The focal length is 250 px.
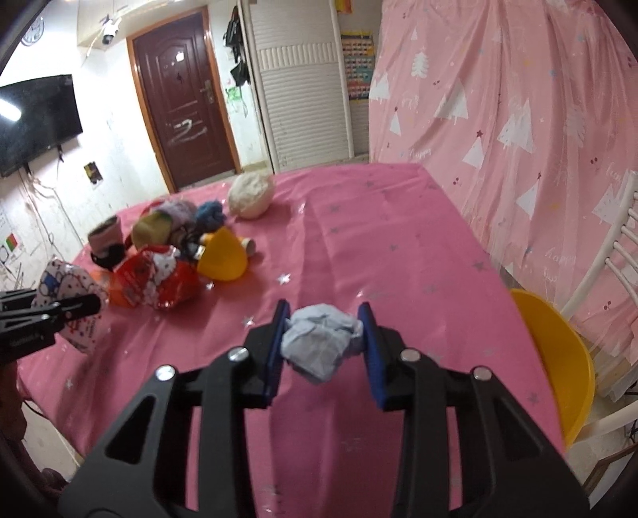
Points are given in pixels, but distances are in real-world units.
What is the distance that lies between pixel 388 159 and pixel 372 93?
1.612 feet

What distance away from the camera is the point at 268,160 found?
2.044m

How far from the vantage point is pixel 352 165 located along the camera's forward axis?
32.6 centimetres

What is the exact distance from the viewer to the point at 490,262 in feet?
0.546

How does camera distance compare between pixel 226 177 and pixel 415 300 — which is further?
pixel 226 177

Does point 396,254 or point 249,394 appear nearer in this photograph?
point 249,394

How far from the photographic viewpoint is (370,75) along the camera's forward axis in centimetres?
180.1

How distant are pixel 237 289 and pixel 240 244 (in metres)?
0.036

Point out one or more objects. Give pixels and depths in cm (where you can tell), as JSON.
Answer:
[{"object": "crumpled pale-blue paper wad", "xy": [319, 343], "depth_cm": 8.8}, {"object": "white chair", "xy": [606, 254]}]

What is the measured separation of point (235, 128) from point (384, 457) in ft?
8.913

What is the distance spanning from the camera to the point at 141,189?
213.9 cm

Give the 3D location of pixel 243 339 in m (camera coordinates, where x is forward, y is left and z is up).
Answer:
(0.142, 0.051, -0.056)

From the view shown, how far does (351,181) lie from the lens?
0.292m

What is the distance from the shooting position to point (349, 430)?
0.311 ft

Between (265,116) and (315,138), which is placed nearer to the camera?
(265,116)

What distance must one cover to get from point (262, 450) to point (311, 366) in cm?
6.1

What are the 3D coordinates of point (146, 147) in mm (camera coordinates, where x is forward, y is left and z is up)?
(1966, 1920, 1125)

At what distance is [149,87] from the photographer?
1.623 metres
